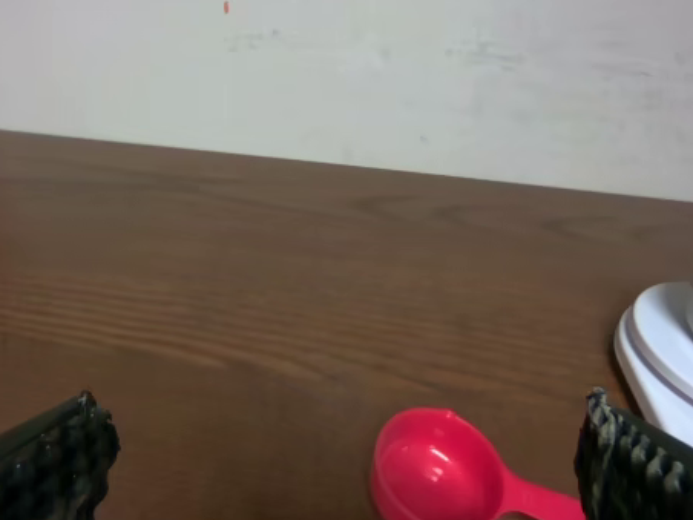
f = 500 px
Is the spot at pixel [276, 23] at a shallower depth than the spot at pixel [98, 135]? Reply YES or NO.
YES
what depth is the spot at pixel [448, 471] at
about 255 millimeters
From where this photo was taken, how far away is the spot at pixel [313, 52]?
about 526 millimeters
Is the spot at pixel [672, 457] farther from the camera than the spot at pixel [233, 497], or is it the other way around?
the spot at pixel [233, 497]
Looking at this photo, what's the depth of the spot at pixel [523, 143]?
about 560 millimeters
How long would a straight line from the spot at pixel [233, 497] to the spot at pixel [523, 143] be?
about 476 millimeters
